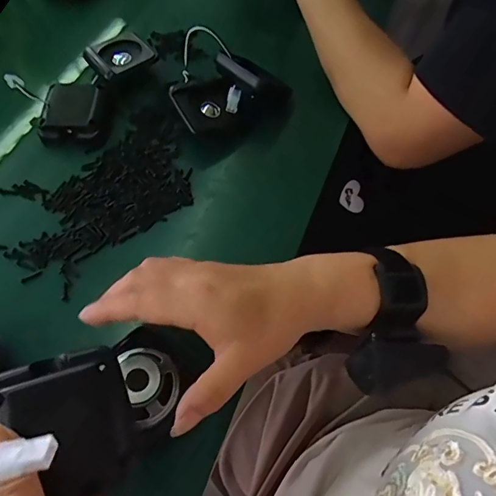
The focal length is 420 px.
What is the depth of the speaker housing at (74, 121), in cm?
42.0
